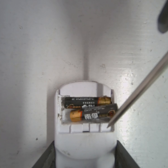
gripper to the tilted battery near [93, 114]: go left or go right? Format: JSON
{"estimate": "right"}

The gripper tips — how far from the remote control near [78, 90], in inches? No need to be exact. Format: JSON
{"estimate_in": 2}

